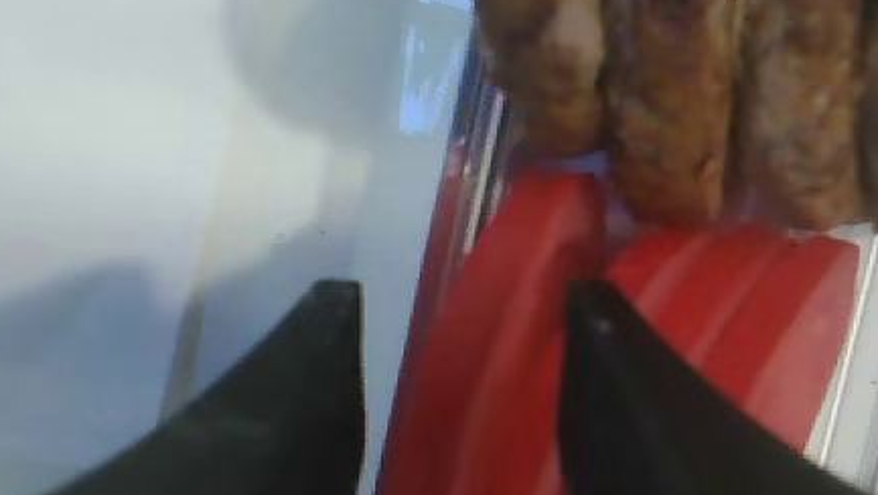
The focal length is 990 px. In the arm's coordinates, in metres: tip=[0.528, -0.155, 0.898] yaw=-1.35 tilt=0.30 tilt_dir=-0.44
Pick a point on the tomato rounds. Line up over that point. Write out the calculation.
Tomato rounds: at (495, 467)
Where the gripper would land: (462, 348)
Gap right in the image ≈ 0.004 m
Gap up in the image ≈ -0.014 m
Image right, in the arm's axes = (cos(yaw), sin(yaw)) = (cos(-1.35), sin(-1.35)) = (0.219, -0.976)
Image up, in the arm's axes = (-sin(yaw), cos(yaw)) = (0.976, 0.219)
Move = gap right × image right + gap up × image up = 0.004 × (0.219, -0.976) + (-0.014) × (0.976, 0.219) = (-0.013, -0.007) m
New position = tip + move = (0.528, -0.155) + (-0.013, -0.007) = (0.515, -0.162) m
Distance to move = √((-0.013)² + (-0.007)²) = 0.015 m
Lined up before moving (within 0.02 m)? 0.015 < 0.02, so yes
